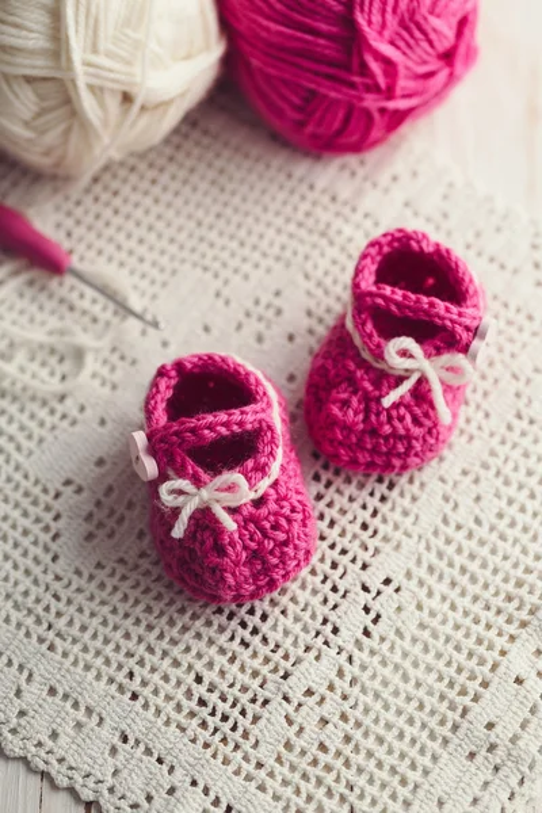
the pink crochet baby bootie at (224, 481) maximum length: 9 centimeters
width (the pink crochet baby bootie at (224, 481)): 5 centimeters
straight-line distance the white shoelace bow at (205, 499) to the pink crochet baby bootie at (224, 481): 1 centimeter
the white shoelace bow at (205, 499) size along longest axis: 3 centimeters
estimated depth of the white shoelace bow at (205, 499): 47 centimeters
